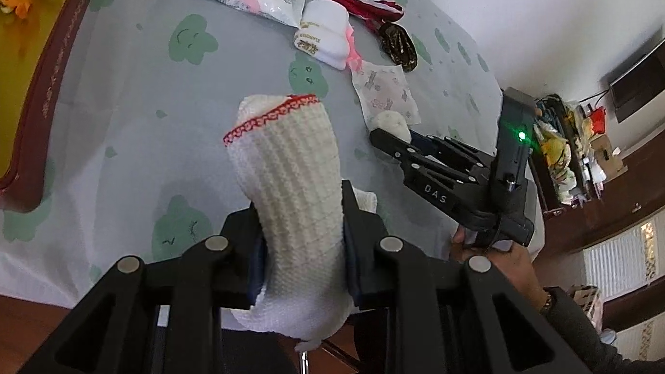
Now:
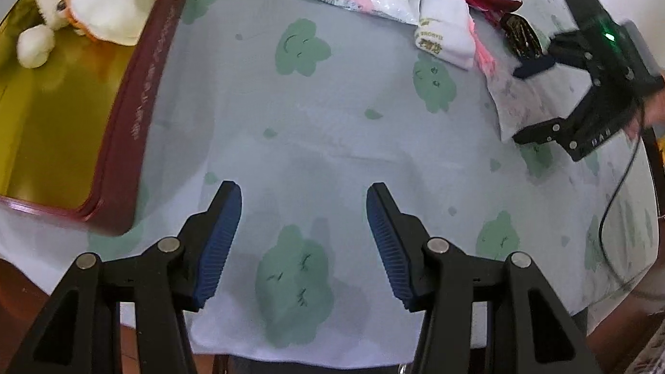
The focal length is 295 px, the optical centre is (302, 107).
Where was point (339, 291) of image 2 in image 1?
hidden
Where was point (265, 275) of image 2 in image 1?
[160, 239]
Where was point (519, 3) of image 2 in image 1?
[400, 15]
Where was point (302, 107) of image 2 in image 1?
[188, 94]
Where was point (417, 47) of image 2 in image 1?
[295, 47]
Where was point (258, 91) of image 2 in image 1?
[151, 78]
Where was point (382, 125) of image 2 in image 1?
hidden
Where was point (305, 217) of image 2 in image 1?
[191, 189]
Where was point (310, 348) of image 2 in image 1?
hidden
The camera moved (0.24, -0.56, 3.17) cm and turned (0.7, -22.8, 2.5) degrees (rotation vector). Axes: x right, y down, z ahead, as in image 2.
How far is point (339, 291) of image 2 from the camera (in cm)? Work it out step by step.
Match in image 1: hidden, so can't triangulate
Depth by eye ≈ 14.3 cm
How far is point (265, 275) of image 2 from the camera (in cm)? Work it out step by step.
Match in image 1: (160, 239)
Lens distortion: too large to triangulate
Depth by eye ≈ 14.3 cm
